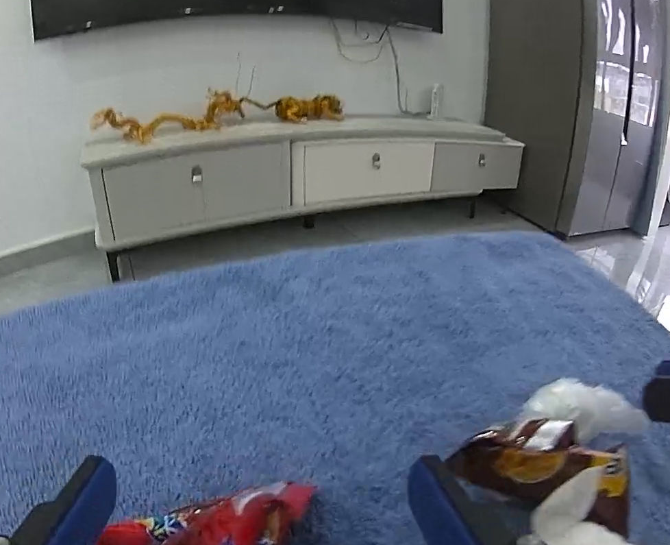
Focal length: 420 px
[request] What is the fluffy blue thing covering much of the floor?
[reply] A rug
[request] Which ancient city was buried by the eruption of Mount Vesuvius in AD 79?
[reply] The Roman city of Pompeii was buried by that eruption.
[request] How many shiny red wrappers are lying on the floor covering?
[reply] There is one shiny red wrapper.
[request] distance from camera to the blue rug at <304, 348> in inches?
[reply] 9.8
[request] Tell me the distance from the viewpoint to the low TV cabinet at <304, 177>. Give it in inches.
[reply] 55.2
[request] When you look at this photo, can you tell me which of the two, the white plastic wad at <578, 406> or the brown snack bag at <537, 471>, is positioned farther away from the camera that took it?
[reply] white plastic wad
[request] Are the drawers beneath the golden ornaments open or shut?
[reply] The drawers are all shut.
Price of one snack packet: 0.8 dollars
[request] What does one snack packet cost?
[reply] 0.8 dollars
